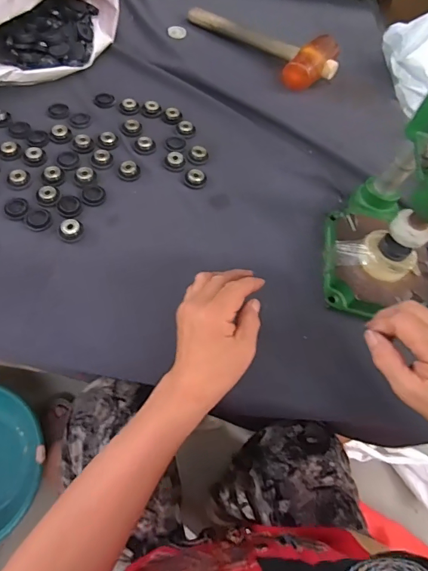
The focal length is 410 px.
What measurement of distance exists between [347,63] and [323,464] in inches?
25.42

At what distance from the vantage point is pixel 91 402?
1.582 ft

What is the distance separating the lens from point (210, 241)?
0.519m

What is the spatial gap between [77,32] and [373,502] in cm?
102.0

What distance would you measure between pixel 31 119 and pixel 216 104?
0.968 ft

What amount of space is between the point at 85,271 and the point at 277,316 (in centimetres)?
23.1

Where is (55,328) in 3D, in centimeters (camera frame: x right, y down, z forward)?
(-17.7, 4.6, 44.5)

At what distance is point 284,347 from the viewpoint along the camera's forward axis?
18.73 inches

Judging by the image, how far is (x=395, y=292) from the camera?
1.682ft

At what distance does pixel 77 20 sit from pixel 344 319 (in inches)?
24.87

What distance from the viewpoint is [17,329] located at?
0.424 m

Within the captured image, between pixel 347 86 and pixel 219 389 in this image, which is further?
pixel 347 86

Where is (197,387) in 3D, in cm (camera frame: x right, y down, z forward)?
(-1.7, 8.6, 37.3)

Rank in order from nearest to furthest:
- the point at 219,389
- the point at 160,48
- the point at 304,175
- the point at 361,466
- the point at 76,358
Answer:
the point at 219,389 < the point at 76,358 < the point at 304,175 < the point at 160,48 < the point at 361,466

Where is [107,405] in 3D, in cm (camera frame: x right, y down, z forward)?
(-12.5, 13.3, 47.7)

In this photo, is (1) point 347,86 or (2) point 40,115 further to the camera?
(1) point 347,86

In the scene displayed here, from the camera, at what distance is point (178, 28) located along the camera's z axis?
72.6 cm

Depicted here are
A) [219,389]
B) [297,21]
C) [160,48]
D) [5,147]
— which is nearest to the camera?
[219,389]

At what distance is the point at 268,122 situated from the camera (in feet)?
2.115

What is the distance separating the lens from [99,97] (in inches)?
23.95

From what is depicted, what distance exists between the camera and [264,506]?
0.517 meters

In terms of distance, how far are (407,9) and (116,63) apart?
1.341 meters
